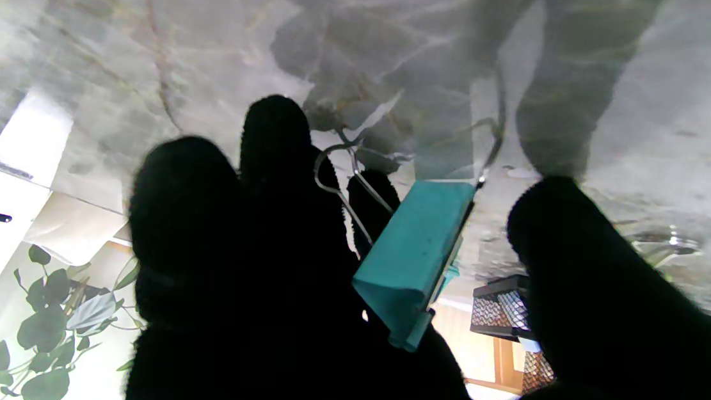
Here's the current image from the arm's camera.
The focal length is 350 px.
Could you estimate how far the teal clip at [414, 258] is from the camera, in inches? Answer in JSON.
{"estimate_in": 3.4}
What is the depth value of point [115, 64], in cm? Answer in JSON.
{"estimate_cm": 9.9}
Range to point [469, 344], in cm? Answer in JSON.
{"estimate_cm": 55.0}
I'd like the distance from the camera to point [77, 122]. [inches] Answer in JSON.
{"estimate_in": 6.0}
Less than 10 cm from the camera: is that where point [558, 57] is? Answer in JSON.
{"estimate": true}
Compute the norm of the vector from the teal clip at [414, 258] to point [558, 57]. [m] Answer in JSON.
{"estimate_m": 0.052}
